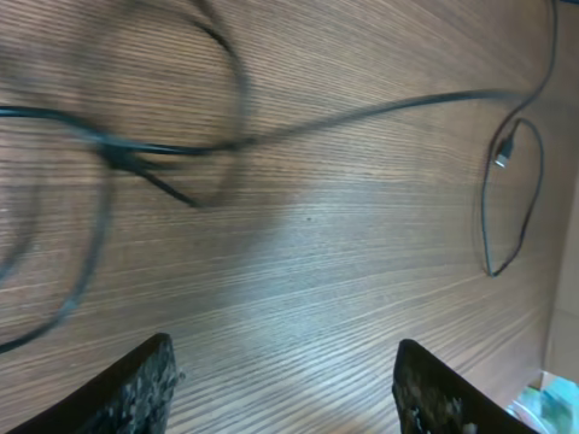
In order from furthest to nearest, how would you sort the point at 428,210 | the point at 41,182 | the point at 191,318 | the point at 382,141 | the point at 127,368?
1. the point at 428,210
2. the point at 382,141
3. the point at 191,318
4. the point at 41,182
5. the point at 127,368

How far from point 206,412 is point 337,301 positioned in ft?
0.42

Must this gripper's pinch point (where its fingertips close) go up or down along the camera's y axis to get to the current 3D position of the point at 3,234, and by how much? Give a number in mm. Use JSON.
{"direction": "up", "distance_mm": 27}

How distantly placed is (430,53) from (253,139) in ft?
0.70

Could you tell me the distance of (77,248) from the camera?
0.18 m

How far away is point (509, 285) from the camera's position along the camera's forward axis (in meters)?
0.59

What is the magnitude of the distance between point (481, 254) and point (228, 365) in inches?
15.03

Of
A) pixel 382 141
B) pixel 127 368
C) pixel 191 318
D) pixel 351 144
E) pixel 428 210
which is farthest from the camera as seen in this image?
pixel 428 210

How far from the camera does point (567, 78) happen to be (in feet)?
2.03

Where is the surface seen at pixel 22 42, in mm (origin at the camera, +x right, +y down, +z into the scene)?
(-109, -71, 159)

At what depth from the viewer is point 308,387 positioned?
313 mm

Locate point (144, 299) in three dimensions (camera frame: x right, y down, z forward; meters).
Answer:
(-0.078, 0.045, 0.210)

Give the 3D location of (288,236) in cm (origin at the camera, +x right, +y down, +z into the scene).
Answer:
(0.0, 1.4, 27.3)

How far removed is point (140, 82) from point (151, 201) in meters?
0.06

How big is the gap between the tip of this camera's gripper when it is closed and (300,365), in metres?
0.22

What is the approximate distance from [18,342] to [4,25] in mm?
135

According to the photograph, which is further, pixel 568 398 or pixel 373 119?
pixel 568 398

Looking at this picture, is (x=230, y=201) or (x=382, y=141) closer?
(x=230, y=201)

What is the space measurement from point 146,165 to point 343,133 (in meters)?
0.15

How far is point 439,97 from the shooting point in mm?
376

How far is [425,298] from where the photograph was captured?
1.375 feet

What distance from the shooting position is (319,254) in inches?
11.71

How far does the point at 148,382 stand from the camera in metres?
0.08

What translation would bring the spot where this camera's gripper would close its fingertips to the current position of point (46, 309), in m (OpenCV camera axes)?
(-0.112, 0.009, 0.085)

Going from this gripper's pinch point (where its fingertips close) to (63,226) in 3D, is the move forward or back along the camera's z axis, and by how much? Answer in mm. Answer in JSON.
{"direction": "forward", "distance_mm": 84}

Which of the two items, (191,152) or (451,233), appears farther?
(451,233)

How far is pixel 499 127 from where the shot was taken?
0.48 m
